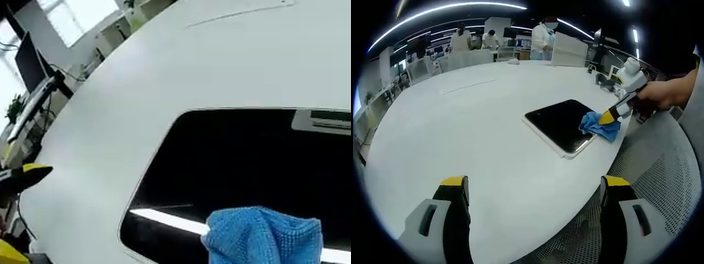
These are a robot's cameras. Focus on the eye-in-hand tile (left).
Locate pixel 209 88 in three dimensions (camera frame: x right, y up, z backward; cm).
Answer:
(4.1, 5.7, -29.6)

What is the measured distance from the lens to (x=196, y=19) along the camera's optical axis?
0.59 metres

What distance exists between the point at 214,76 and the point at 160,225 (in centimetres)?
20.5

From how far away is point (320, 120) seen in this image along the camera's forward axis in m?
0.16

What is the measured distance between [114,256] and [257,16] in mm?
465

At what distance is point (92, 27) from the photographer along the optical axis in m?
4.83

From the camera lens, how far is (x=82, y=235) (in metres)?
0.25

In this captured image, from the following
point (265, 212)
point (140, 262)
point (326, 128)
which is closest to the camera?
point (265, 212)

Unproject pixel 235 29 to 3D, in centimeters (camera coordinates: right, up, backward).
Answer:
(9.8, 19.9, -40.5)

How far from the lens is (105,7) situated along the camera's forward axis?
16.022 feet

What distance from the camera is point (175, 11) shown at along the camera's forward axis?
864mm

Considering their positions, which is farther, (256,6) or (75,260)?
(256,6)

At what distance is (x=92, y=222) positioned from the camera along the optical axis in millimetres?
255

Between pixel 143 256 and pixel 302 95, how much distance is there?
0.688 feet

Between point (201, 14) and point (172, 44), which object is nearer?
point (172, 44)

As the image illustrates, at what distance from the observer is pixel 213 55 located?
1.175 ft

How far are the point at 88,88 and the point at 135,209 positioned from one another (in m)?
0.57

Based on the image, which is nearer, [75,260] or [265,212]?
[265,212]

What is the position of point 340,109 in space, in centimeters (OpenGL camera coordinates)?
(13.6, 2.4, -16.0)

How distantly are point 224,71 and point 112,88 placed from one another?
1.034 feet

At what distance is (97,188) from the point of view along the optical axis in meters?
0.29

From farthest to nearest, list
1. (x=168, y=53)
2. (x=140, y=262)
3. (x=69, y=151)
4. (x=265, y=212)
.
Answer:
(x=168, y=53)
(x=69, y=151)
(x=140, y=262)
(x=265, y=212)

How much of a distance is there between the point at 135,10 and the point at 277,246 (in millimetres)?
4399
